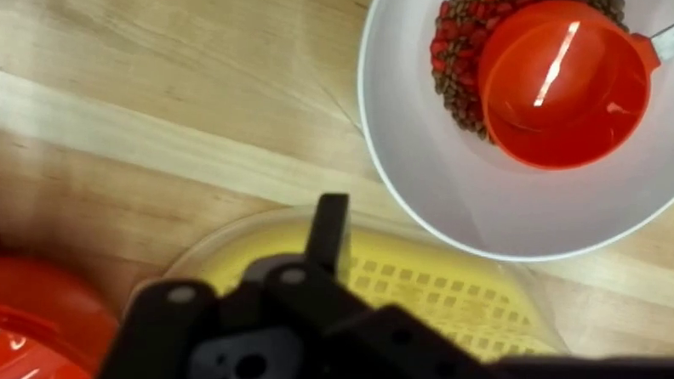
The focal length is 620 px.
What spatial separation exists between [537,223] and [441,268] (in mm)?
72

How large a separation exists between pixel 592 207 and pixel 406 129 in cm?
10.2

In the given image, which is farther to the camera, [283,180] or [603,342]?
[603,342]

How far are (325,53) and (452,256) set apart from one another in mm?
137

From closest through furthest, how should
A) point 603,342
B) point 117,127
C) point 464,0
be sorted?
point 464,0 → point 117,127 → point 603,342

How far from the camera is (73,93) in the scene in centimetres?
29.7

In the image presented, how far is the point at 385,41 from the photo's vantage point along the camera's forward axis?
25.0 cm

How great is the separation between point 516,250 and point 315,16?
0.472 feet

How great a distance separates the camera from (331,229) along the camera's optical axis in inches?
5.37

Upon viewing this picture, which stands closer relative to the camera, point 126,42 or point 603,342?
point 126,42

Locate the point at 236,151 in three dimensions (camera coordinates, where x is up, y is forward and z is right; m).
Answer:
(0.019, 0.318, -0.049)

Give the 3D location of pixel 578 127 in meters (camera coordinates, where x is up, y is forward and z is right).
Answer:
(0.031, 0.294, 0.118)

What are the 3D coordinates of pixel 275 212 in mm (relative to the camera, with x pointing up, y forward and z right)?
(-12, 334, -32)

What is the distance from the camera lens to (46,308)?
0.892ft

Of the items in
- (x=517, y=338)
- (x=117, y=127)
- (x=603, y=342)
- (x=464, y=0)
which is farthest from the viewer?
(x=603, y=342)

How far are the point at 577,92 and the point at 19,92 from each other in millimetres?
257

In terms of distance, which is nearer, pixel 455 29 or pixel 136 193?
pixel 455 29

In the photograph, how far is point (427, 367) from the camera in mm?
86

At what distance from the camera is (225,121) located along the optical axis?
12.23 inches

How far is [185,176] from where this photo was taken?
0.320 m

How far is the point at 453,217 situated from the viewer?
0.277 m

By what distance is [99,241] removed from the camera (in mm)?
331

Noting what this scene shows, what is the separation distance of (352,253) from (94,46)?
15.8cm
